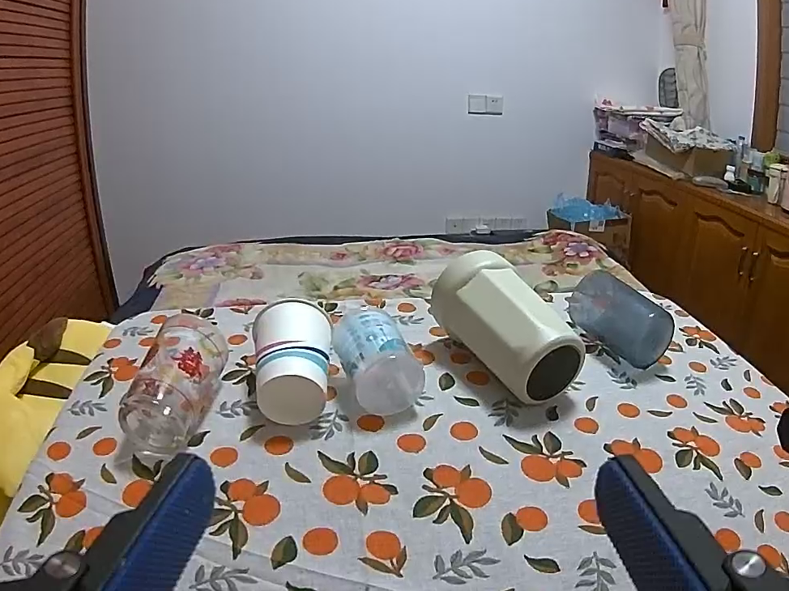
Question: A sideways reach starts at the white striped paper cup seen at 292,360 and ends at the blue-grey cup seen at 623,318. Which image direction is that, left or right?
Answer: right

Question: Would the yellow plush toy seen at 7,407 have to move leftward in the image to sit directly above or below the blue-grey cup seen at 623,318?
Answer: no

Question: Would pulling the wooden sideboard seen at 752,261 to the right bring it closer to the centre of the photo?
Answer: no

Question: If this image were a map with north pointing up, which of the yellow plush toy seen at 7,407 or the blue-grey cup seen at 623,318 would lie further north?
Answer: the blue-grey cup

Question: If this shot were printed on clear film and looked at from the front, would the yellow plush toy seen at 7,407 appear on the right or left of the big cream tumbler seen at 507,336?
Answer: left

